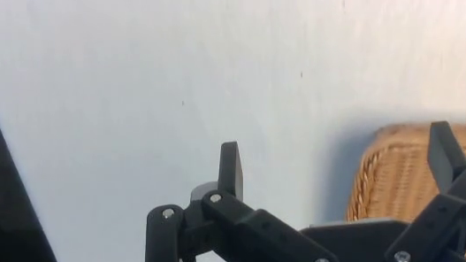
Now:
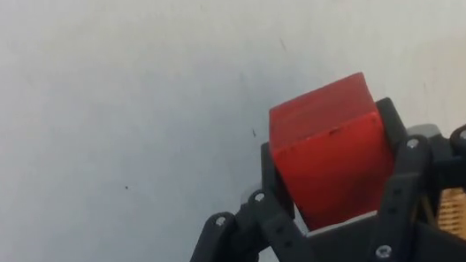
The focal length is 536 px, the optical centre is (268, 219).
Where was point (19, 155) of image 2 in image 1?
[98, 62]
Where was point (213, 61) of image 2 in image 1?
[286, 12]
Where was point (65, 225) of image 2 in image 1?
[121, 129]
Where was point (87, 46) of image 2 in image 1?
out of view
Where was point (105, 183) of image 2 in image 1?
[166, 99]
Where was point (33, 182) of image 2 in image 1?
[103, 87]
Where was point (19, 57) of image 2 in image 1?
out of view
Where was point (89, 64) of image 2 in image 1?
out of view
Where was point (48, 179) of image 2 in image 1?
[117, 87]
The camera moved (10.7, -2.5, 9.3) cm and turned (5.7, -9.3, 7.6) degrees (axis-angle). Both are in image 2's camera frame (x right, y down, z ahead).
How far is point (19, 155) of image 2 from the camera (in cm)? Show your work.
In image 1: (98, 62)
Lens distortion: small
Without the rotation = (98, 62) rotated by (-5.7, 9.3, -7.6) degrees = (178, 140)
Disparity in x = 178 − 19 = 159 px
Pixels from centre = 178 − 268 = -90 px
Depth = (focal length × move right − pixels from centre × move ahead) / disparity = (536 × 10.7 − (-90) × 9.3) / 159 = (5735.2 − (-837)) / 159 = 6572.2 / 159 = 41.3 cm
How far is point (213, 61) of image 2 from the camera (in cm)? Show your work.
In image 1: (286, 12)
Lens distortion: small
Without the rotation = (286, 12) rotated by (-5.7, 9.3, -7.6) degrees = (348, 62)
Disparity in x = 348 − 213 = 135 px
Pixels from centre = 348 − 268 = 80 px
Depth = (focal length × move right − pixels from centre × move ahead) / disparity = (536 × 10.7 − 80 × 9.3) / 135 = (5735.2 − 744) / 135 = 4991.2 / 135 = 37.0 cm
